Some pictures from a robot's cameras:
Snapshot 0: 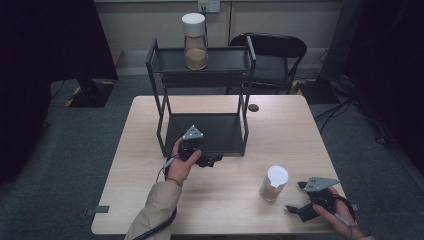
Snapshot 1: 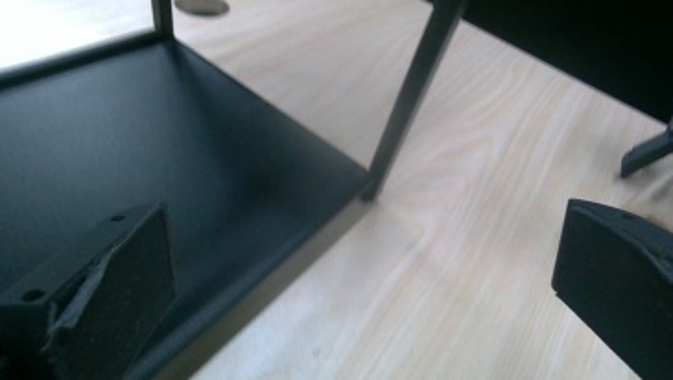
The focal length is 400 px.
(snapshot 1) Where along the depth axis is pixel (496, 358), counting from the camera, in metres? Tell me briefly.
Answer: Around 0.191 m.
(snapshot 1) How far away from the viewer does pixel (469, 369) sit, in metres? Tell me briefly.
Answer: That's 0.184 m.
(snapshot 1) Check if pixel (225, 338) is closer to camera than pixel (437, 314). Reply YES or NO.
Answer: YES.
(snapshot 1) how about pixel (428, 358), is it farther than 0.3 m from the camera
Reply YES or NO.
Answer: NO.
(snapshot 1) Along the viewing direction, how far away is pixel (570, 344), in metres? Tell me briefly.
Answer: It's about 0.205 m away.
